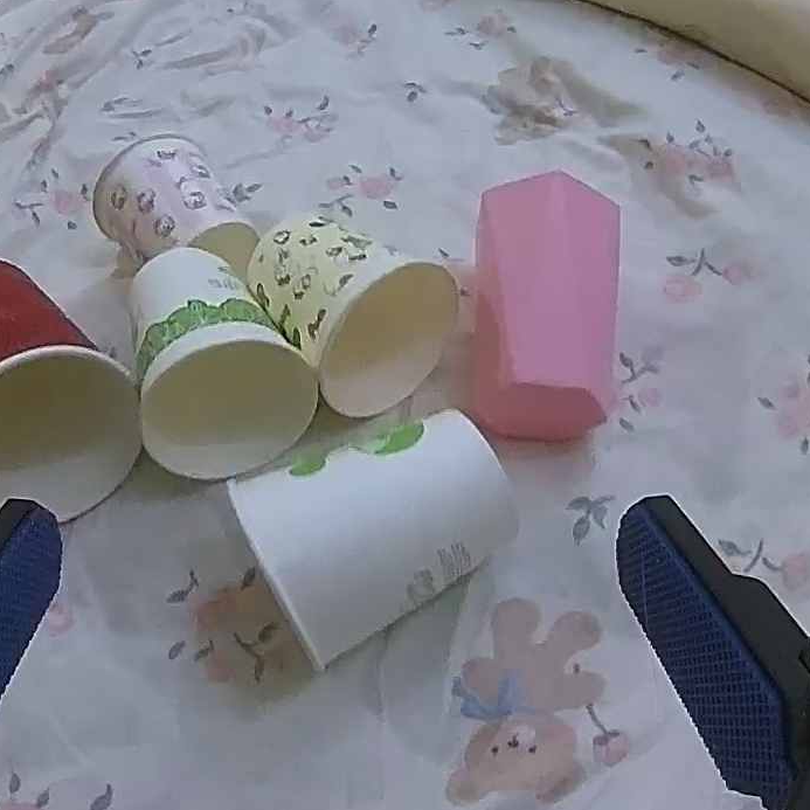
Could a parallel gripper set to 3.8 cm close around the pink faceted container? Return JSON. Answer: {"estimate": false}
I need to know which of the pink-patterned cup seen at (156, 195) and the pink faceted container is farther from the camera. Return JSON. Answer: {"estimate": "pink-patterned cup"}
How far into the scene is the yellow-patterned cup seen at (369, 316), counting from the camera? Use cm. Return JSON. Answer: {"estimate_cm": 27.0}
